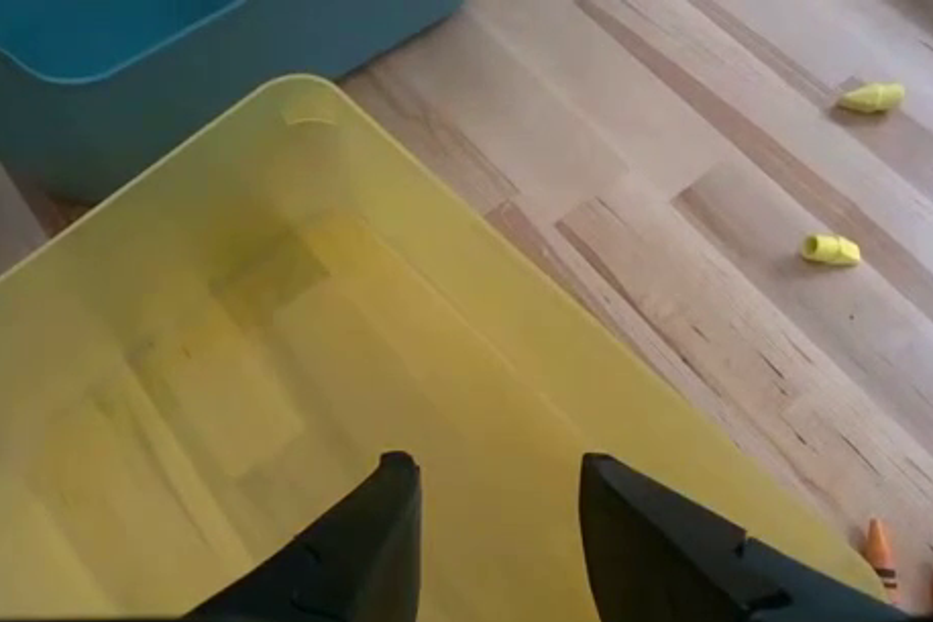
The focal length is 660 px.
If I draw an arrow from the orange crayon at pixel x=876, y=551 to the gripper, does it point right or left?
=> left
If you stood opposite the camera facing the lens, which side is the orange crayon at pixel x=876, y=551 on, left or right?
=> left
